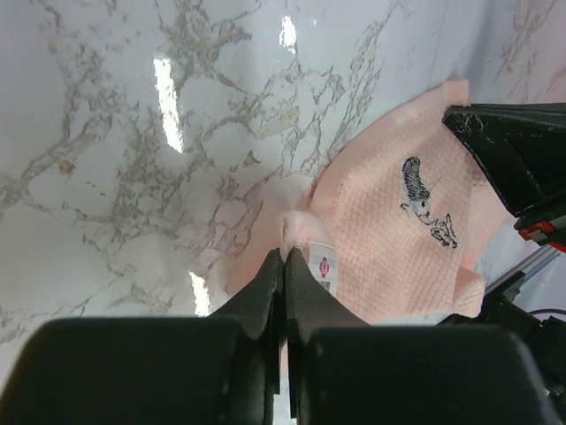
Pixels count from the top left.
Does the camera see the point at (145, 196) from a shorter distance than the point at (357, 157)?
yes
What depth does the camera see the point at (304, 67) at in mm? A rough figure will do. Answer in a sentence.
From where the picture was taken, the point at (304, 67) is about 157 millimeters away.
Could you figure out which of the point at (97, 19) and the point at (109, 265) is farther away? Answer in a sentence.
Measured from the camera, the farther of the point at (97, 19) and the point at (109, 265) is the point at (109, 265).
Is the point at (406, 186) farther from the camera than the point at (61, 243), or is it the other way around? Answer in a sentence.
Measured from the camera, the farther of the point at (406, 186) and the point at (61, 243) is the point at (406, 186).
